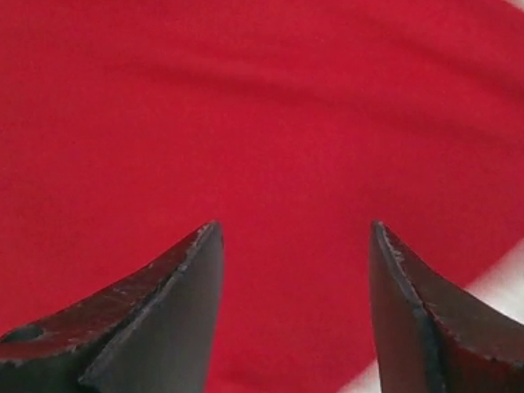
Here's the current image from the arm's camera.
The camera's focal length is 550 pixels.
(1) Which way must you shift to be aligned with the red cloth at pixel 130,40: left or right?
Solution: left
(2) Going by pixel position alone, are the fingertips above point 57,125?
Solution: no
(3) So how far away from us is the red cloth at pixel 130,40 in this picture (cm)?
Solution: 25.7
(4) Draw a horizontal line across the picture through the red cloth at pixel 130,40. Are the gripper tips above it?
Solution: no
